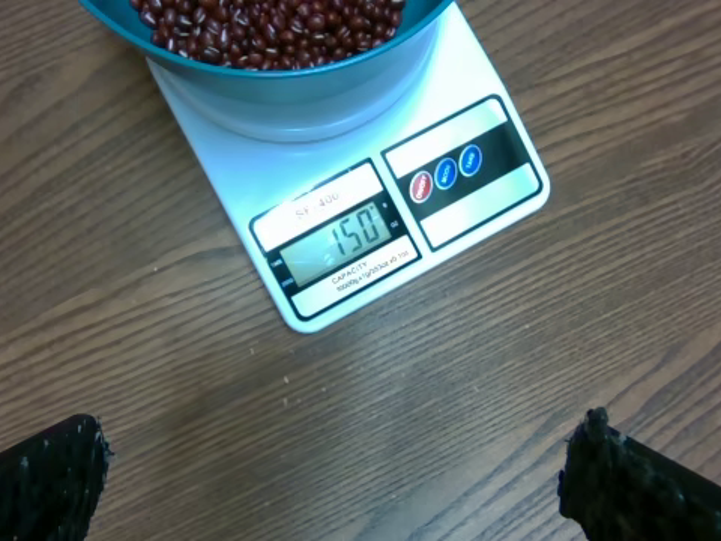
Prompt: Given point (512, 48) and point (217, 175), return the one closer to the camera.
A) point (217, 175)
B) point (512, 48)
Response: A

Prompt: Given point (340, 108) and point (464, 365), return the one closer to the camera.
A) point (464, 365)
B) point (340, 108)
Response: B

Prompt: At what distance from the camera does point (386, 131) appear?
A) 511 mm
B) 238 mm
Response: B

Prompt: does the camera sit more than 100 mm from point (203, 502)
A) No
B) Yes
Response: B

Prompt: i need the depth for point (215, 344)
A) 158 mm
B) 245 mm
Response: B

